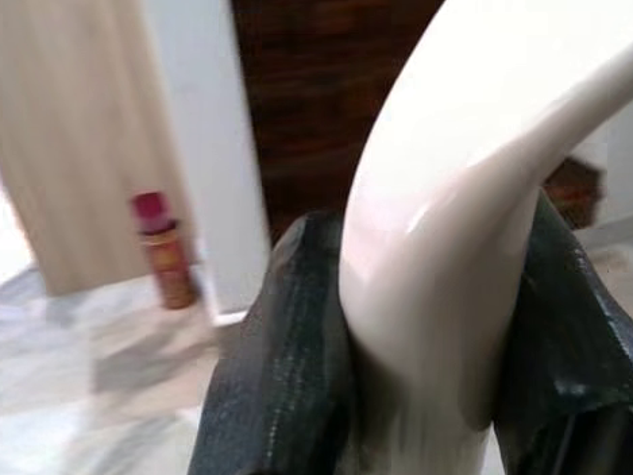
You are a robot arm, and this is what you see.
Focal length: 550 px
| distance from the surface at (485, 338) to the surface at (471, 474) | 36 mm. |
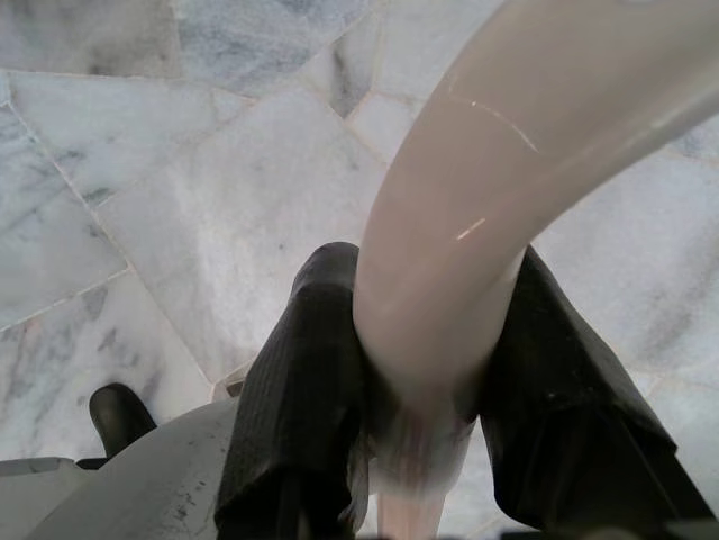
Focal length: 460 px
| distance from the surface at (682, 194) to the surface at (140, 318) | 829 mm. |
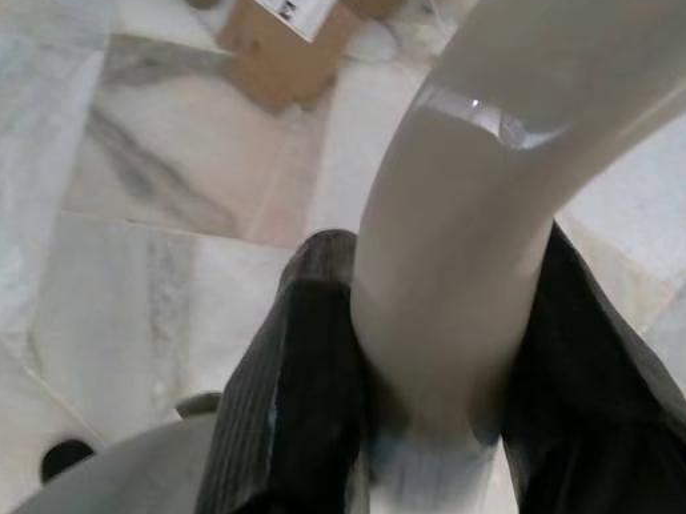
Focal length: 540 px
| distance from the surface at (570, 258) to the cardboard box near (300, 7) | 674 mm. |
